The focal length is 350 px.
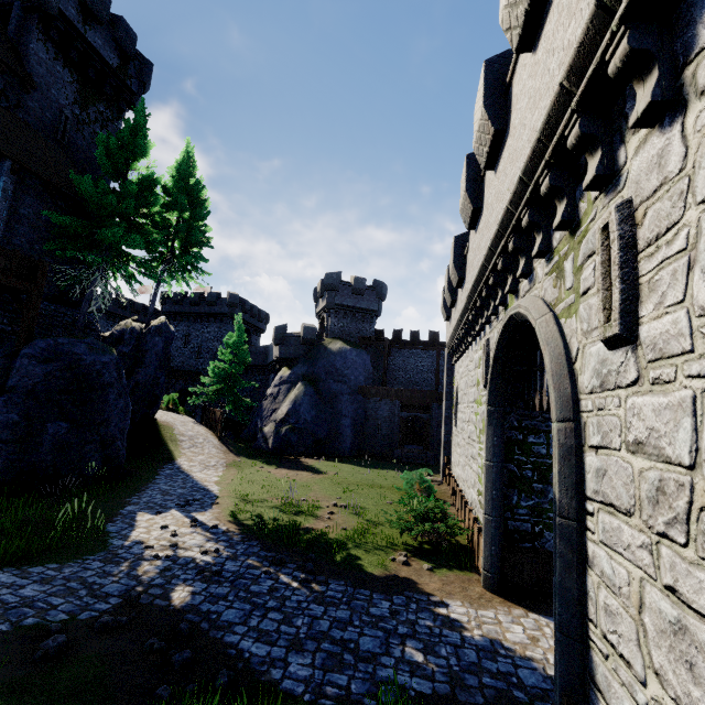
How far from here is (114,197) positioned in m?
16.3

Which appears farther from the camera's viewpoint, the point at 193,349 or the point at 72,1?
the point at 193,349

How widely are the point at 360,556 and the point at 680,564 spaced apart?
29.3 ft

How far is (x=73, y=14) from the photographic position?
20.8m

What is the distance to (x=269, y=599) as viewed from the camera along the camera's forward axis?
7.68 meters

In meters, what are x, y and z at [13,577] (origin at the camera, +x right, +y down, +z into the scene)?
(-7.05, 4.69, 7.34)

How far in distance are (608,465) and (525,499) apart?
6.14 metres

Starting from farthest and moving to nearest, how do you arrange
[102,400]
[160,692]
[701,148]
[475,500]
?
[102,400] → [475,500] → [160,692] → [701,148]

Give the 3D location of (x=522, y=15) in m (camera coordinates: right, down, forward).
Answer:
(2.61, -5.16, 5.40)

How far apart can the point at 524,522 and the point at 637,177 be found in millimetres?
8382

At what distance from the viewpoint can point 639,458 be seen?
3.31m

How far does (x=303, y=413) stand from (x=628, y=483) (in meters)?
26.3

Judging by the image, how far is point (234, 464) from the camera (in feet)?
69.7

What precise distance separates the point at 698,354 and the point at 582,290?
2.24 m

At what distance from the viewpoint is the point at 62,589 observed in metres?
7.15

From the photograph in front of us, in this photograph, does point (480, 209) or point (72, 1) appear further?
point (72, 1)

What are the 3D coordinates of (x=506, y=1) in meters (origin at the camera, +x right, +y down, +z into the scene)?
(2.48, -5.66, 5.69)

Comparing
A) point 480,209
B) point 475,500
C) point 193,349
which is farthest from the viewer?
point 193,349

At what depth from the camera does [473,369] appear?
46.5ft

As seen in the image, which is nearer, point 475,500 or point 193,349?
point 475,500

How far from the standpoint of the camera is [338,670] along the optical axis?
5812 mm

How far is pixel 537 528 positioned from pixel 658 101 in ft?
30.0

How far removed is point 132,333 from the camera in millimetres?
20625
